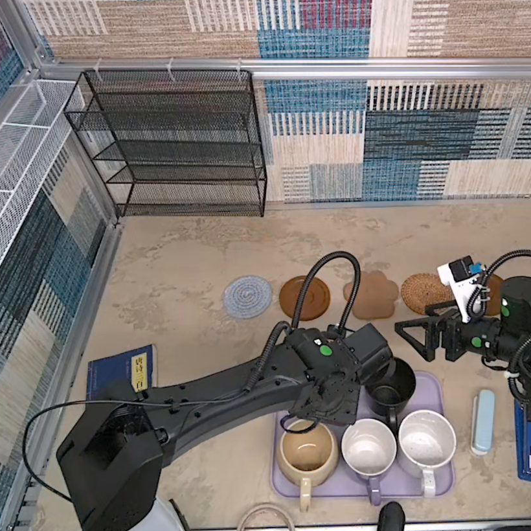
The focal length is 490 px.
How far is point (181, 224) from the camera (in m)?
1.194
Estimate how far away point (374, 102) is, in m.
1.053
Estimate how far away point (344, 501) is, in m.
0.799
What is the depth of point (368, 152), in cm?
115.5
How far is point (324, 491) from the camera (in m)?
0.787
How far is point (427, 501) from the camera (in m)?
0.801
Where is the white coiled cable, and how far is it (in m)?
(257, 506), 0.788 m
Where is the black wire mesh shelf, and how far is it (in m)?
(164, 143), 1.121 m
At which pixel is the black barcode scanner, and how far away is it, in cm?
(390, 527), 72.9 cm
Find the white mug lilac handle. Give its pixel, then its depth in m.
(369, 445), 0.836 m
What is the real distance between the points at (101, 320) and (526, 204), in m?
1.042
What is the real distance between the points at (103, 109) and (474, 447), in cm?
96.4
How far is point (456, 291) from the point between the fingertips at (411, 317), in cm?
10.7
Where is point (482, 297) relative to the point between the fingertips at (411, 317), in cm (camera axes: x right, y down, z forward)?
9.0, -4.1, -8.7
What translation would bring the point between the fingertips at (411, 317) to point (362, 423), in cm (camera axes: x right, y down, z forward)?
-8.0, 17.2, -0.7
